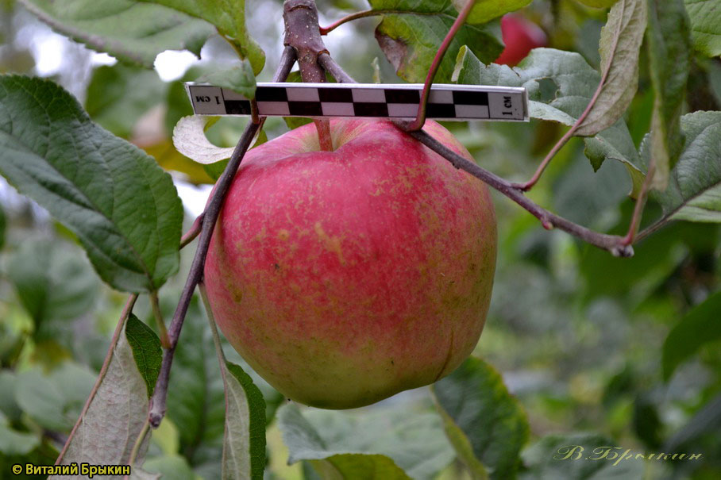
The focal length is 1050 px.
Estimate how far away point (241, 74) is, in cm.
28.1
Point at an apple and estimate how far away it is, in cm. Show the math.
Pixel: (352, 262)
Opposite edges: (224, 333), (486, 188)
Span in the image = √((486 − 224)² + (333 − 188)²) = 299 px
Actual span ≈ 8.8 cm
Distance from the camera = focal length × actual span ÷ span in the image = 1050 × 8.8 ÷ 299 = 30.9 cm
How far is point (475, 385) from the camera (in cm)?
42.5
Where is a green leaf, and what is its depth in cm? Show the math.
Pixel: (562, 100)
Opposite edges: (462, 48), (643, 174)
Span in the image = √((643 − 462)² + (174 − 48)²) = 221 px
Actual span ≈ 6.9 cm
Distance from the camera = focal length × actual span ÷ span in the image = 1050 × 6.9 ÷ 221 = 32.8 cm
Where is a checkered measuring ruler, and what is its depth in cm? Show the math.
Pixel: (364, 100)
Opposite edges: (190, 97), (526, 102)
Span in the image = √((526 − 190)² + (102 − 97)²) = 336 px
Actual span ≈ 9.8 cm
Distance from the camera = focal length × actual span ÷ span in the image = 1050 × 9.8 ÷ 336 = 30.6 cm
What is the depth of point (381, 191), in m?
0.30
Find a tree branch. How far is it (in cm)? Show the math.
Pixel: (202, 250)
Opposite edges: (151, 424), (287, 47)
Span in the image = √((287 − 151)² + (424 − 47)²) = 401 px
Actual span ≈ 11.8 cm
Distance from the camera = focal length × actual span ÷ span in the image = 1050 × 11.8 ÷ 401 = 30.9 cm
